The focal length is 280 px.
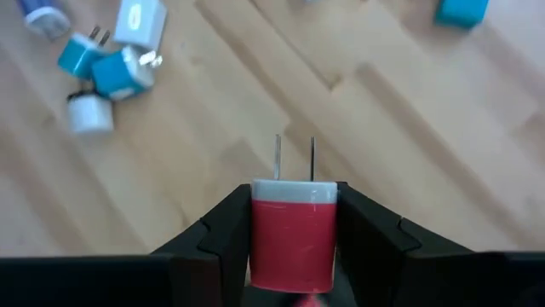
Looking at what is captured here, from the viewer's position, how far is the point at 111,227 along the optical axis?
10.40 inches

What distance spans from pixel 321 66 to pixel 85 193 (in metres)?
0.258

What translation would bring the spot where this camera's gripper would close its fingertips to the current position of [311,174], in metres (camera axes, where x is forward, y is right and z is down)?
(0.139, 0.025, 0.001)

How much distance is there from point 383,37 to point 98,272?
11.06 inches

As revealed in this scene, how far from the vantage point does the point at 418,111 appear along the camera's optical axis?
24.6 cm

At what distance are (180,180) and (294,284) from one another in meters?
0.196

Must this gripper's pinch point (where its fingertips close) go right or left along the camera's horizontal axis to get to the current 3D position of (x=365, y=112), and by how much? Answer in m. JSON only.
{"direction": "right", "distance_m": 0.075}

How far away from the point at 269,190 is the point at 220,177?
6.92 inches

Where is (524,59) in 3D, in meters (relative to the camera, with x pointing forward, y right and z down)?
(0.241, 0.223, -0.081)

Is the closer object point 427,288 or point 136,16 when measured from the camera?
point 427,288

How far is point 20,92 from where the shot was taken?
28.2 cm

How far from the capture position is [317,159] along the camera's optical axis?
0.251 m

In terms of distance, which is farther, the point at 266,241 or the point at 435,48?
the point at 435,48

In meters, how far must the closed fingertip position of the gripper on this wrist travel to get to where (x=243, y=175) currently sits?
0.151

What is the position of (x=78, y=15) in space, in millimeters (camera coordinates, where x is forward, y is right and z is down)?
(283, -198, -140)

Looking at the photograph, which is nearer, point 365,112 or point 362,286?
point 362,286

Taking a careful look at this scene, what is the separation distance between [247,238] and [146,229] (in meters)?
0.208

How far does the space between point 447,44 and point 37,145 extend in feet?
1.334

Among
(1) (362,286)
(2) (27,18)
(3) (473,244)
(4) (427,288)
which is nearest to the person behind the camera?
(4) (427,288)

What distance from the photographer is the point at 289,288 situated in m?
0.089

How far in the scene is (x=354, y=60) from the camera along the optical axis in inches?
10.04

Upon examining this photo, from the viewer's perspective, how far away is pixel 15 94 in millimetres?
283

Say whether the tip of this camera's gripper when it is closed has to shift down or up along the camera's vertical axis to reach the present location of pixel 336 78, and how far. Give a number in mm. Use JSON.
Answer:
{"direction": "up", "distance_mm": 86}

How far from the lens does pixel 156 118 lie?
269mm

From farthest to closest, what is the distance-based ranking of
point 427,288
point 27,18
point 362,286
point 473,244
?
point 27,18 → point 473,244 → point 362,286 → point 427,288

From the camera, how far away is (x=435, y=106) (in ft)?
0.805

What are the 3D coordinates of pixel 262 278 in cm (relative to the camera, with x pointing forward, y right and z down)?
(9.0, -0.3, 4.1)
